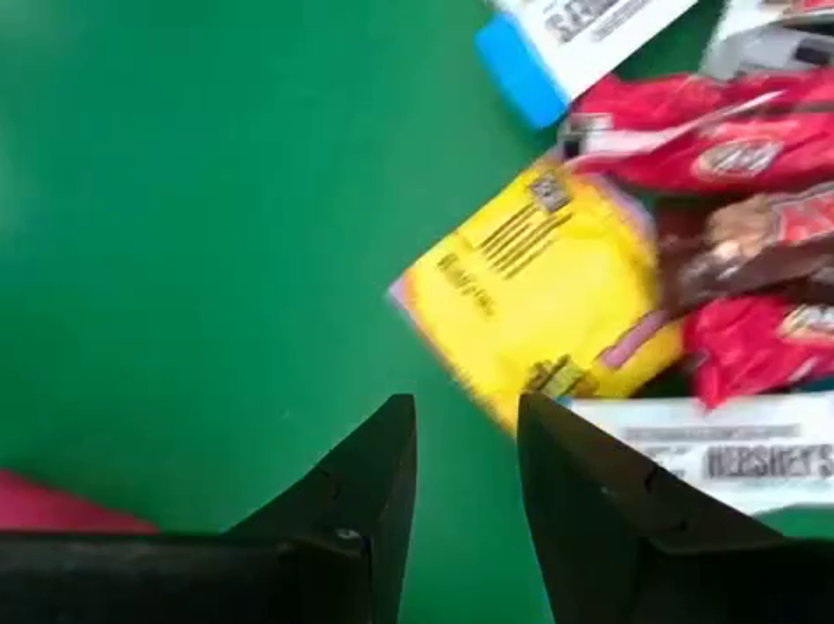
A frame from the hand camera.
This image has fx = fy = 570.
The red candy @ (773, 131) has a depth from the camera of 0.15 m.
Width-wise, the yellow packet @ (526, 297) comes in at 0.08 m.
